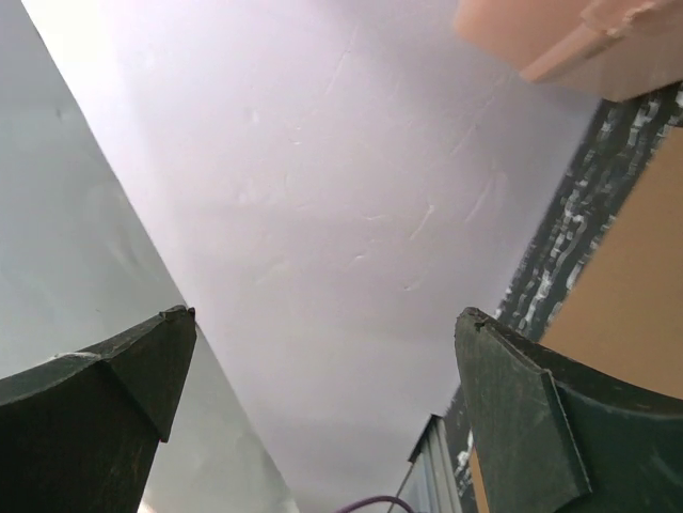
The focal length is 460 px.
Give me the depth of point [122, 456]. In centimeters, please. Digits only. 10.0
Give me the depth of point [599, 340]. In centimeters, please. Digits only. 38.9
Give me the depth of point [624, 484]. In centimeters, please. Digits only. 6.1
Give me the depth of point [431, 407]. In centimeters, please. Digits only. 70.5
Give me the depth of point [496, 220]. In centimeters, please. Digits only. 63.3
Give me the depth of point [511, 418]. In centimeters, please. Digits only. 9.9
